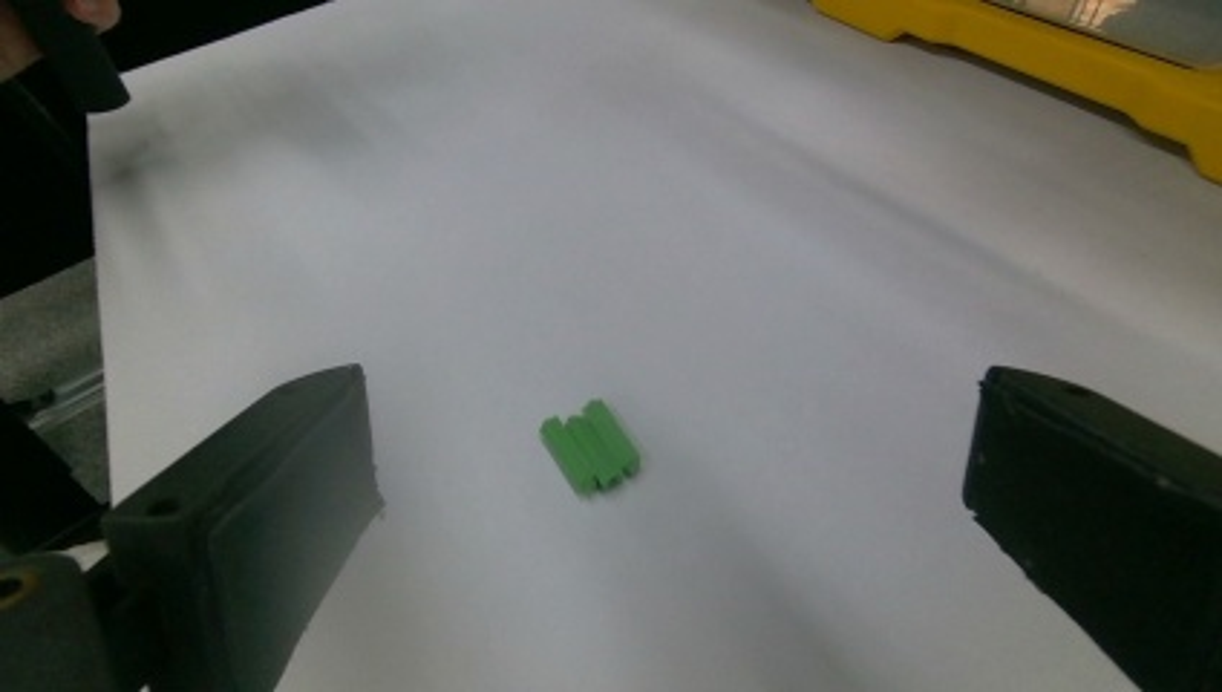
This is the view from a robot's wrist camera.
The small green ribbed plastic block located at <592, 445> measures 2.1 cm across.
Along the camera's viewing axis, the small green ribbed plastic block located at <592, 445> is 18.5 cm out.
